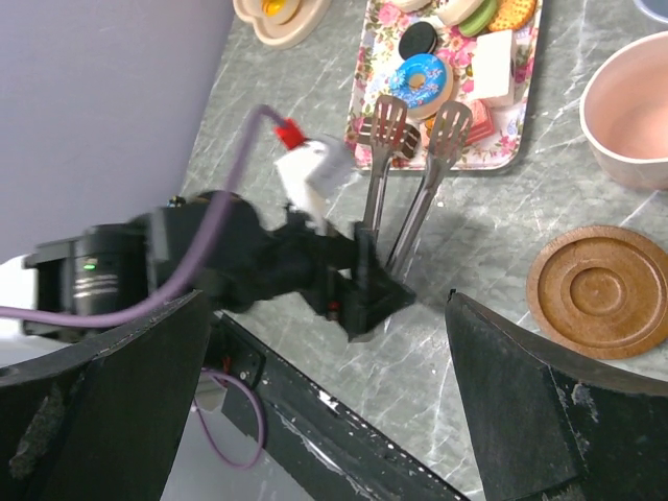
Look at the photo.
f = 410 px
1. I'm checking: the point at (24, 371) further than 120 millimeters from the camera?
No
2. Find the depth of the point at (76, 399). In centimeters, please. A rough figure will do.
8 centimeters
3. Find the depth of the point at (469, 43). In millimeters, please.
437 millimeters
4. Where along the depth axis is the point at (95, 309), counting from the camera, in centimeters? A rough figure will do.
26 centimeters
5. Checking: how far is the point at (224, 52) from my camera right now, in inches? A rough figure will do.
29 inches
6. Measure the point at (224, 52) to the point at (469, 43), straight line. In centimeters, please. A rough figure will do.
48 centimeters
